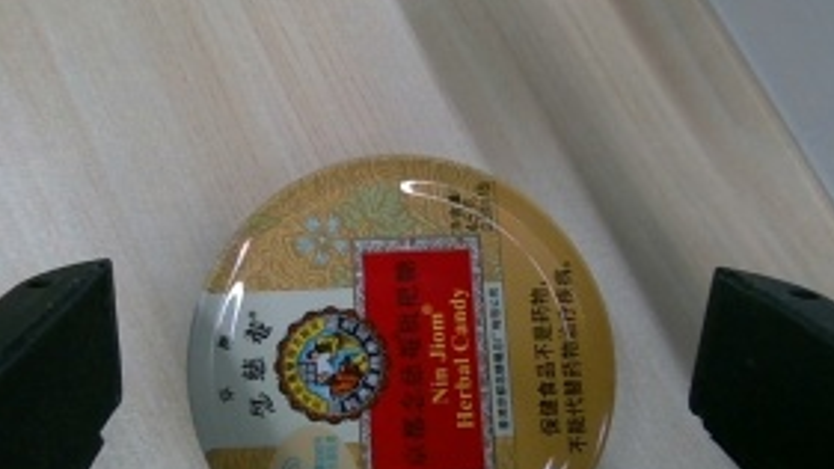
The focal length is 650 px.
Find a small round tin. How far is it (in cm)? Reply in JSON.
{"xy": [405, 369], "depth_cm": 10.4}
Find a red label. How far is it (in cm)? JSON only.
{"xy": [425, 417], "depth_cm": 10.3}
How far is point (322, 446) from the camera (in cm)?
10.2
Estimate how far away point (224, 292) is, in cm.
10.5
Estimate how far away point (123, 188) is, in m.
0.131
